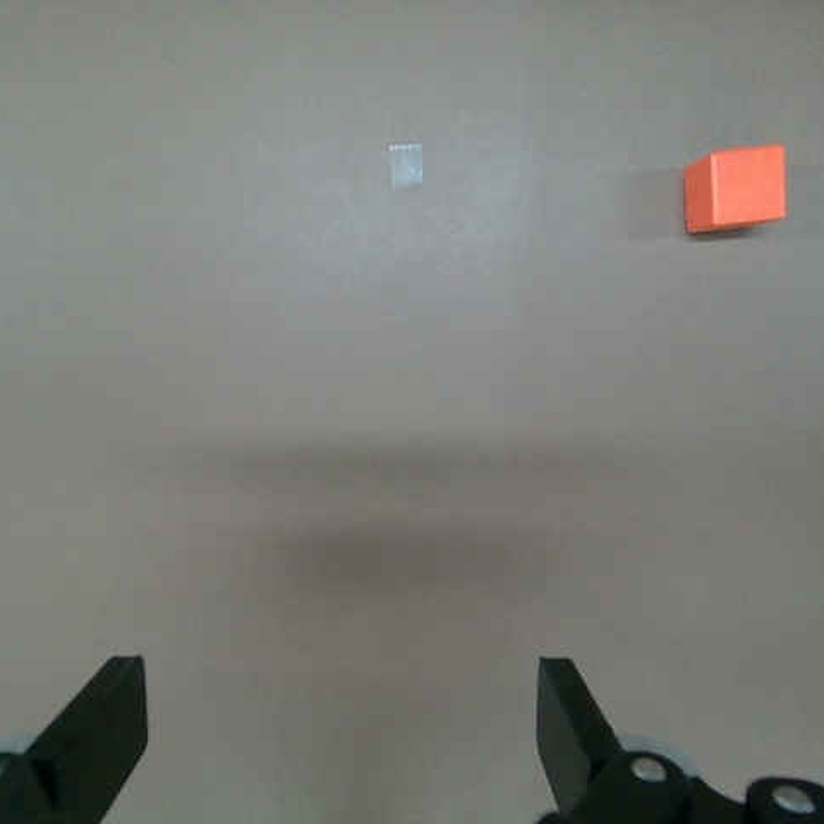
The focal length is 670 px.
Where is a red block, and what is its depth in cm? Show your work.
Location: (737, 184)
Edges: (731, 151), (740, 227)
Apparent size = √((740 - 731)² + (227 - 151)²) = 77 px
Physical size ≈ 5.2 cm
Depth = focal length · physical size / apparent size = 670 · 5.2 / 77 = 45.2 cm
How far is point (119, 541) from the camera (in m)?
0.56
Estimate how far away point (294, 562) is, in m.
0.56
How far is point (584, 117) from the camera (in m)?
0.49
